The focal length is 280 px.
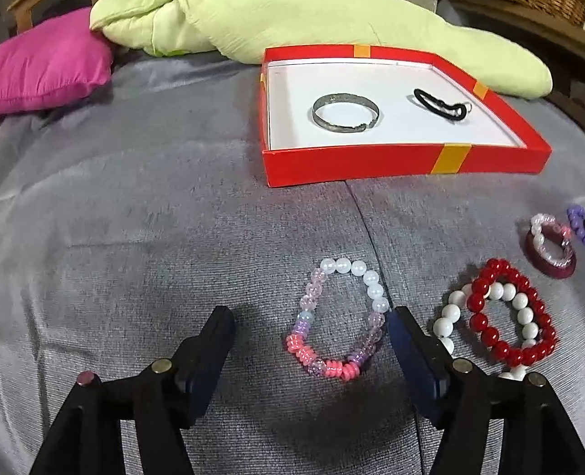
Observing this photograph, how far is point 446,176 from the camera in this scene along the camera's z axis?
183 mm

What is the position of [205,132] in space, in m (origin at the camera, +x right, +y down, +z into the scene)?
(-0.080, -0.095, 0.232)

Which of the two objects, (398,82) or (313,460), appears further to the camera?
(398,82)

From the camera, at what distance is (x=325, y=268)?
13.7 cm

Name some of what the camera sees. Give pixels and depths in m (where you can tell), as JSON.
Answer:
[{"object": "white bead bracelet", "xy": [443, 327]}, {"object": "folded lime-green quilt", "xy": [309, 14], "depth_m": 0.295}, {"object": "grey cover", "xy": [128, 245], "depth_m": 0.150}]

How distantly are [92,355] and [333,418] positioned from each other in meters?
0.121

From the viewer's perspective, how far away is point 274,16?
294 mm

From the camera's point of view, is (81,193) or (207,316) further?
(81,193)

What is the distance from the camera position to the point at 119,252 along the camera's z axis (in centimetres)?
14.6

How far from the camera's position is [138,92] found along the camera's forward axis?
1.192ft

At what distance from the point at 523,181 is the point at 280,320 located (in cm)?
23.5

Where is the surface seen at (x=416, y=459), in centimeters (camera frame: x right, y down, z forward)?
(5.0, 9.3, 7.9)

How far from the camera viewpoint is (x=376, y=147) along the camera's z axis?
16.4 centimetres

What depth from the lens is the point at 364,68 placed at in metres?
0.320

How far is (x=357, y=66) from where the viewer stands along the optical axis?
0.325m

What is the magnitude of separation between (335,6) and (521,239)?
0.376 m

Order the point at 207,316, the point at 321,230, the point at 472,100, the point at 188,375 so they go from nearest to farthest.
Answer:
1. the point at 188,375
2. the point at 207,316
3. the point at 321,230
4. the point at 472,100

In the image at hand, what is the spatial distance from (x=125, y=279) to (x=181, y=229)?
1.78 inches
